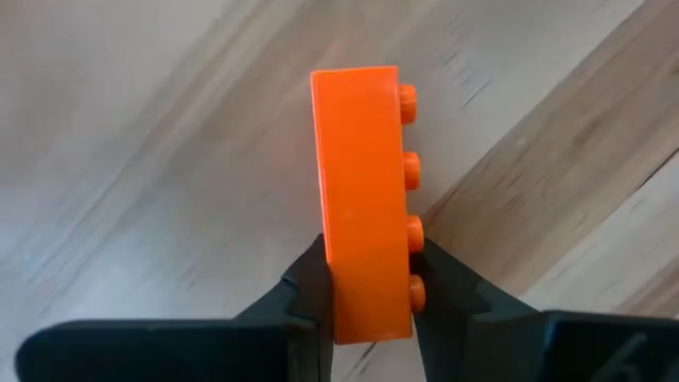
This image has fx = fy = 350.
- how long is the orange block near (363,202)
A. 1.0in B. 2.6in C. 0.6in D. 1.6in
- B
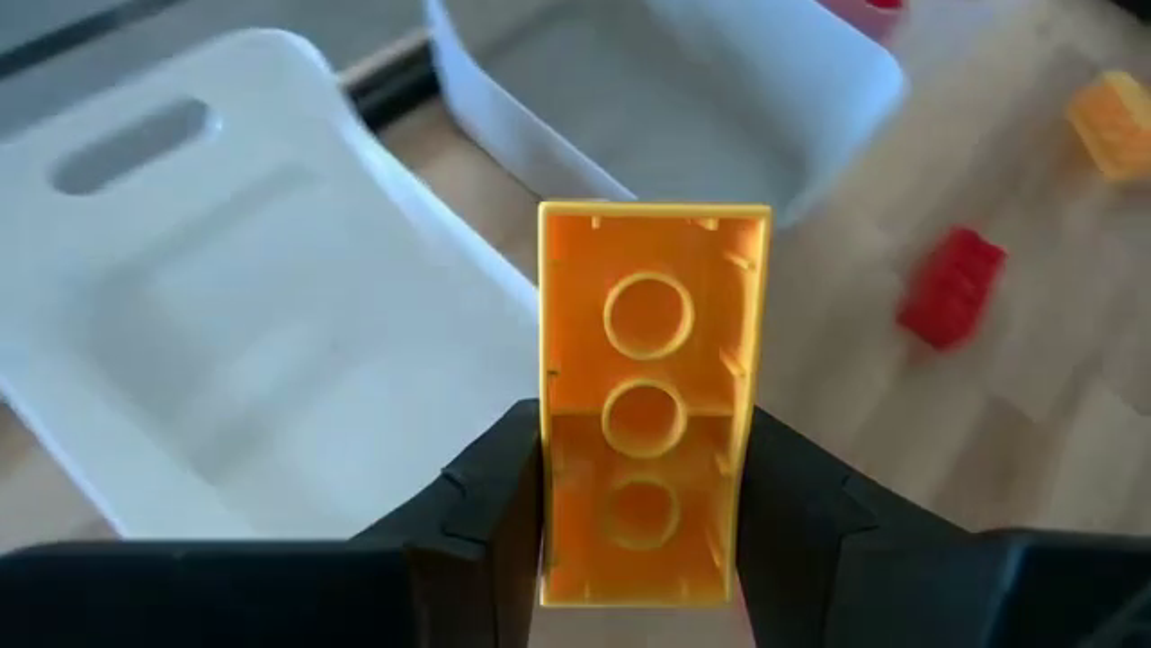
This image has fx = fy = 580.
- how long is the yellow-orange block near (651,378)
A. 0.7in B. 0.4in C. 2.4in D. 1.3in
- C
